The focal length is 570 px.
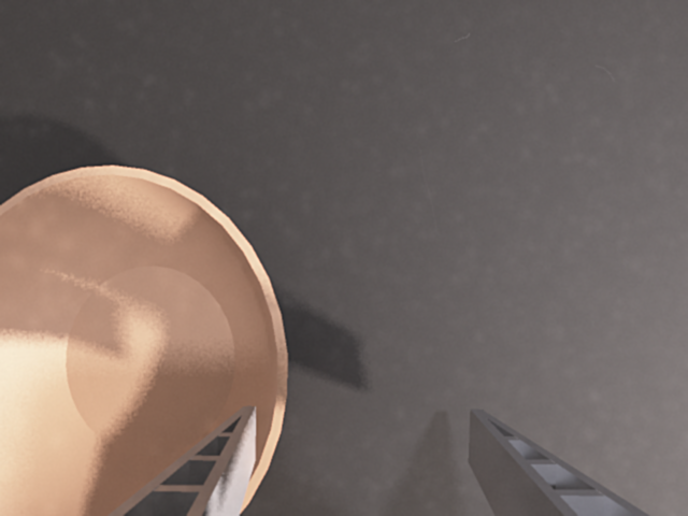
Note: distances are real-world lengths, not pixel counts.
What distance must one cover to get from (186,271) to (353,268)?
2.51 inches

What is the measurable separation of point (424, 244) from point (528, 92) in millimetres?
64

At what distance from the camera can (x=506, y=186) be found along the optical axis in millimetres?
197

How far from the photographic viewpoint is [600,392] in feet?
0.607

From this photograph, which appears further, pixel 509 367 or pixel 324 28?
pixel 324 28

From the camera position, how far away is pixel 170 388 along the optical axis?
0.214 metres

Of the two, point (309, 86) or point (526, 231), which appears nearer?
point (526, 231)

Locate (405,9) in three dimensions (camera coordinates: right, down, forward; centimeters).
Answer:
(2.3, -9.2, 21.0)

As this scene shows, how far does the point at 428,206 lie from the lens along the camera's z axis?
20.2 cm

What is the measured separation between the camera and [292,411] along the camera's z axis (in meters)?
0.207

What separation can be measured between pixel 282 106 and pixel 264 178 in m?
0.028

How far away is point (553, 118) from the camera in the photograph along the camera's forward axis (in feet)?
0.641

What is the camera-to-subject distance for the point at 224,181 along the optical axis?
0.221m

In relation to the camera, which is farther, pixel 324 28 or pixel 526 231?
pixel 324 28

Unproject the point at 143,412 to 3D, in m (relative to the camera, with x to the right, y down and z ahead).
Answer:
(-0.076, 0.058, 0.215)

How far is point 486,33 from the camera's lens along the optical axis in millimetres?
203

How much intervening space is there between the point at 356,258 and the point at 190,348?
0.233 ft
